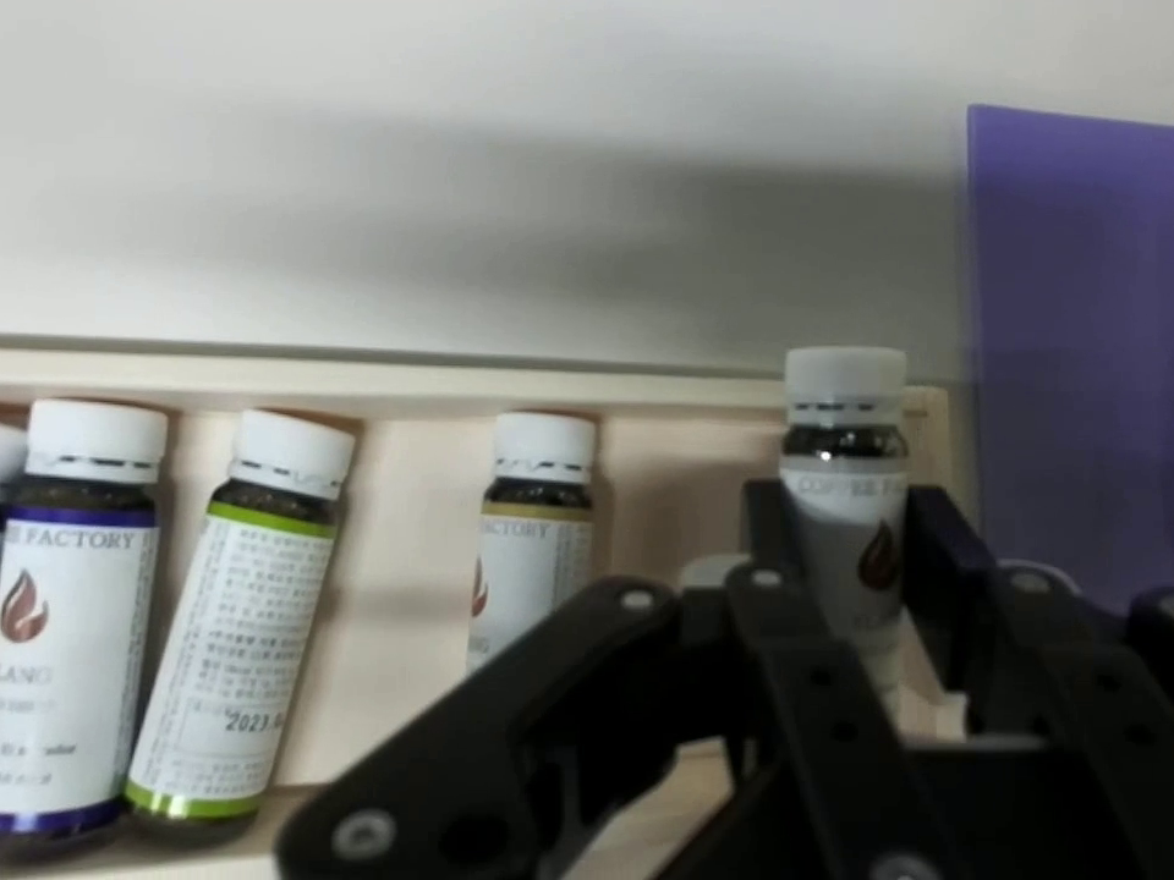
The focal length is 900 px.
(1) Does the green-banded bottle at (236,647) appear to the left or to the right of the tan-banded bottle at (531,567) in the frame?
Solution: Left
(2) What 3D move in camera directions (left/right, up/down, forward/back) takes the light-wood tray at (388,375) to the position of the tan-banded bottle at (531,567)? Measure in cm.
Solution: 3.2 centimetres to the right; 4.0 centimetres down; 0.8 centimetres back
(3) The tan-banded bottle at (531,567) is the destination. Which way should the purple-banded bottle at (71,634) be pushed: left or right?
Solution: Right
(4) Judging by the image, which way, down or up, should the green-banded bottle at (236,647) go to reach the light-wood tray at (388,375)?
Solution: Up
(5) In the image, to move the purple-banded bottle at (71,634) to the light-wood tray at (388,375), is the direction down or up?
Solution: Up
